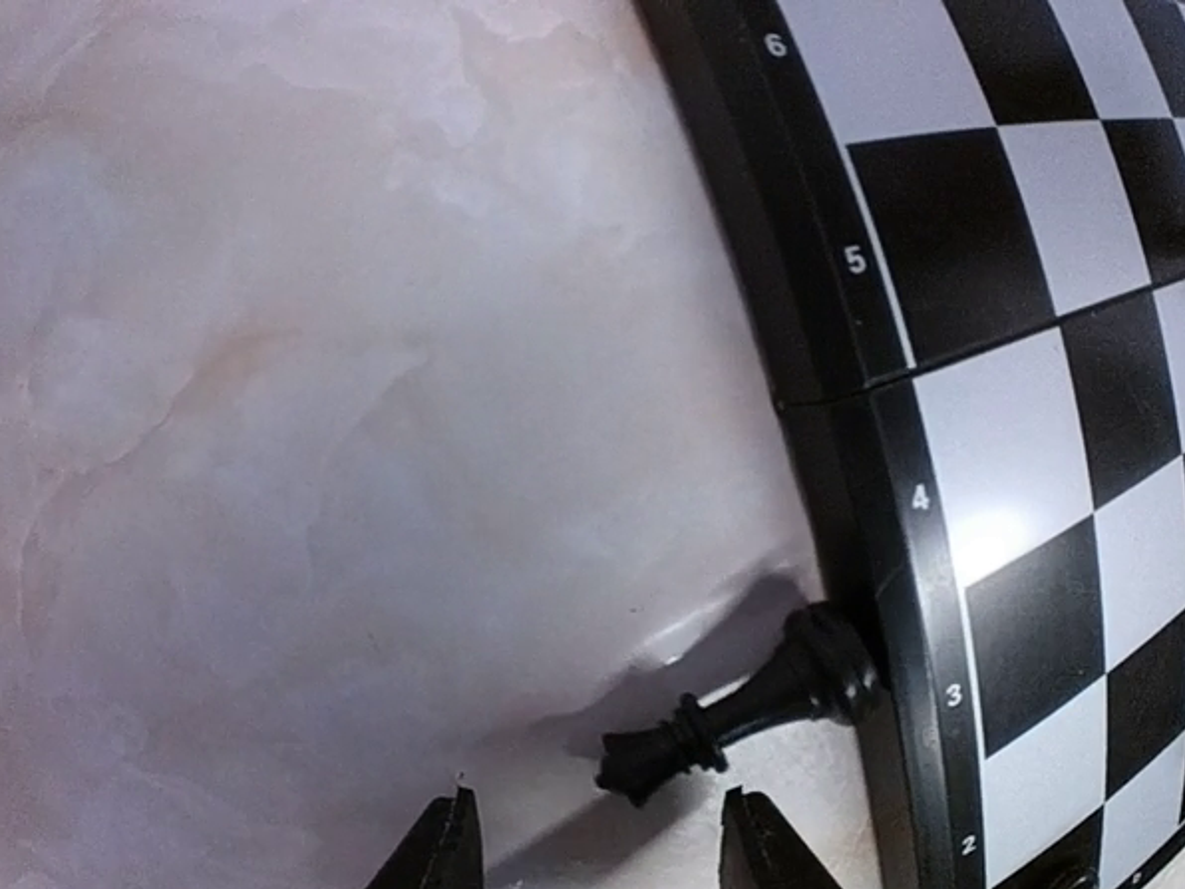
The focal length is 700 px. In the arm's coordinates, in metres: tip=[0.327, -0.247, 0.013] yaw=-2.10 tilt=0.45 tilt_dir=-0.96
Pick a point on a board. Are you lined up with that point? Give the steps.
Board: pixel (967, 189)
Where the gripper would land: (591, 807)
Gap right in the image ≈ 0.056 m
Gap up in the image ≈ 0.093 m
Image right, in the arm's axes = (cos(yaw), sin(yaw)) = (cos(-2.10), sin(-2.10)) = (-0.505, -0.863)
Image up, in the arm's axes = (-sin(yaw), cos(yaw)) = (0.863, -0.505)
Move = gap right * image right + gap up * image up = 0.056 * (-0.505, -0.863) + 0.093 * (0.863, -0.505) = (0.052, -0.095) m
Target = tip + move = (0.327, -0.247) + (0.052, -0.095) = (0.379, -0.342) m
Distance to move = sqrt(0.052^2 + (-0.095)^2) = 0.108 m
Lined up (within 0.02 m)? 0.108 >= 0.02, so no
